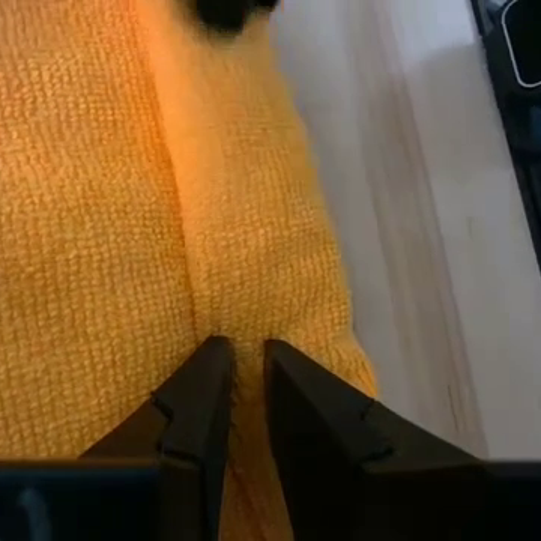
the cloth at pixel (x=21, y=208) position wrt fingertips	46 millimeters to the left, 35 millimeters up, 1 millimeter back.
